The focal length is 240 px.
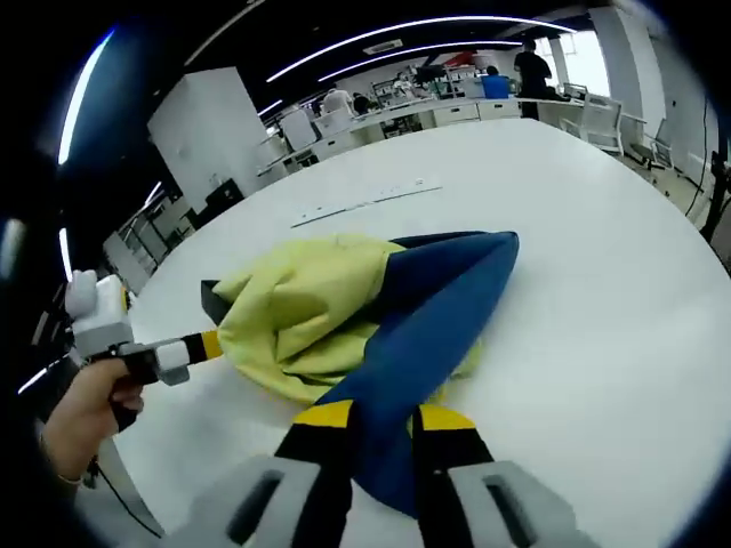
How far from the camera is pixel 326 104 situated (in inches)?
123.08

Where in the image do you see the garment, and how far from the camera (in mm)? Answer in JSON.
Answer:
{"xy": [310, 303], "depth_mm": 165}

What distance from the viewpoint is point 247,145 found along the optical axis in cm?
219.3

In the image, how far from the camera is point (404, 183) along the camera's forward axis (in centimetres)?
41.3

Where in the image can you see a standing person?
[531,63]

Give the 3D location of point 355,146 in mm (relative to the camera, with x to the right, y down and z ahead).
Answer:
(-212, -1352, 1957)

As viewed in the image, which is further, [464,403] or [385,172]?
[385,172]

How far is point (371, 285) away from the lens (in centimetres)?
17.5

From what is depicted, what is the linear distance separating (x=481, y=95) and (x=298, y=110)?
1850 millimetres

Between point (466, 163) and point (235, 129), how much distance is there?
2970mm

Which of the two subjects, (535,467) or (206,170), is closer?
(535,467)

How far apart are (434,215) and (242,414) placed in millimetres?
324

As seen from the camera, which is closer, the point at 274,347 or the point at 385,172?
the point at 274,347

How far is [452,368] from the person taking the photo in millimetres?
126

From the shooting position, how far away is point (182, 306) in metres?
0.429

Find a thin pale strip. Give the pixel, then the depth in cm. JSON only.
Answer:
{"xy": [366, 201], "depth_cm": 40.5}

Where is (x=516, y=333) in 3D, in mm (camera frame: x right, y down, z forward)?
(102, 32, 156)

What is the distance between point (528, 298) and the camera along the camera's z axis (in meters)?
0.171

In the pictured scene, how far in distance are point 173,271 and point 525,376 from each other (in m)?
1.187

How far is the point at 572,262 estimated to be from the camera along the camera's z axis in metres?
0.174
